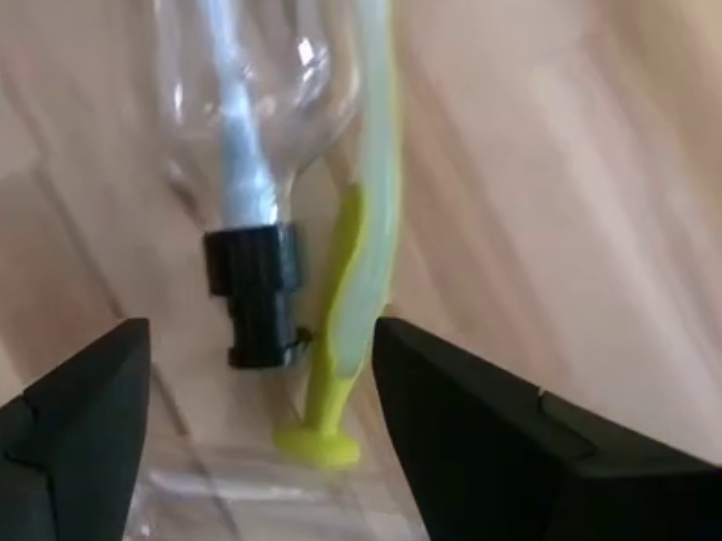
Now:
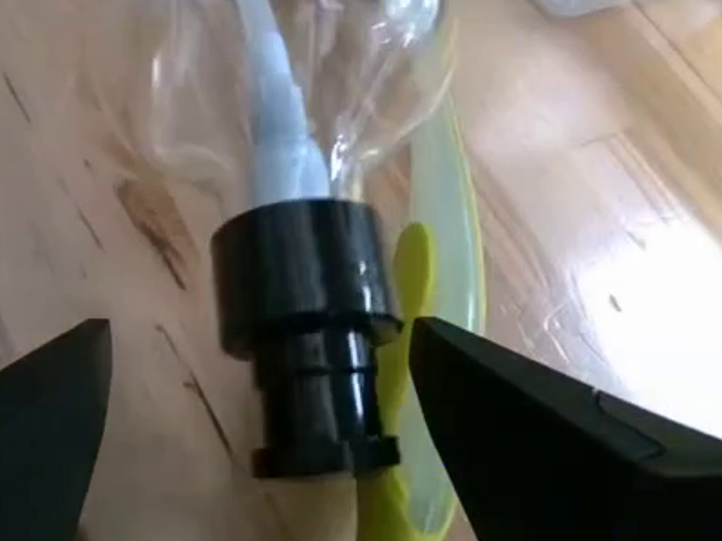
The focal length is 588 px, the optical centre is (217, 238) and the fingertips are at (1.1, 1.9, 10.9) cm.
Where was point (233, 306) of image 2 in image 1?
[214, 279]
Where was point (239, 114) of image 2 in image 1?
[220, 153]
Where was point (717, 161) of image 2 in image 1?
[674, 53]
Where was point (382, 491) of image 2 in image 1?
[322, 358]
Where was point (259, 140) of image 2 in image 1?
[228, 182]
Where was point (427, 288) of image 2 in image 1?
[360, 231]
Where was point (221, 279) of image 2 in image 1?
[211, 264]
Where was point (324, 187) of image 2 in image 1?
[268, 213]
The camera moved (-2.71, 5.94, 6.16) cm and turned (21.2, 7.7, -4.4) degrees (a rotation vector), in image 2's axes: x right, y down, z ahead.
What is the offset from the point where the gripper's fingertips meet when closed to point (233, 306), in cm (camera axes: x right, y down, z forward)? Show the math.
Same point in image 1: (214, 279)
Lens distortion: small
With the camera's turn undone = (214, 279) rotated by (-21.2, -7.7, 4.4) degrees = (117, 513)
Disparity in y = 513 - 306 = 207 px
Pixels from centre = 513 - 238 = 275 px
Depth = (focal length · move down - pixels from centre · move ahead) / disparity = (588 · 5.94 - 275 · 6.16) / 207 = (3492.72 - 1694) / 207 = 1798.72 / 207 = 8.7 cm
Right of the camera = (x - centre x) · depth / focal length = (233 - 217) · 8.7 / 588 = 0.2 cm
Down from the camera = (y - centre y) · depth / focal length = (306 - 238) · 8.7 / 588 = 1.0 cm
Offset = (right, down, depth) - fingertips = (0.2, 1.0, 8.7) - (1.1, 1.9, 10.9) = (-0.9, -0.9, -2.2) cm
Between the fingers? maybe
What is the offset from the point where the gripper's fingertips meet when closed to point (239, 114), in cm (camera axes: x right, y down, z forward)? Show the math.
Same point in image 1: (220, 153)
Lens distortion: small
With the camera's turn undone = (220, 153) rotated by (-21.2, -7.7, 4.4) degrees = (137, 371)
Disparity in y = 371 - 114 = 257 px
Pixels from centre = 371 - 238 = 133 px
Depth = (focal length · move down - pixels from centre · move ahead) / disparity = (588 · 5.94 - 133 · 6.16) / 257 = (3492.72 - 819.28) / 257 = 2673.44 / 257 = 10.4 cm
Right of the camera = (x - centre x) · depth / focal length = (239 - 217) · 10.4 / 588 = 0.4 cm
Down from the camera = (y - centre y) · depth / focal length = (114 - 238) · 10.4 / 588 = -2.2 cm
Offset = (right, down, depth) - fingertips = (0.4, -2.2, 10.4) - (1.1, 1.9, 10.9) = (-0.7, -4.1, -0.5) cm
Between the fingers? no
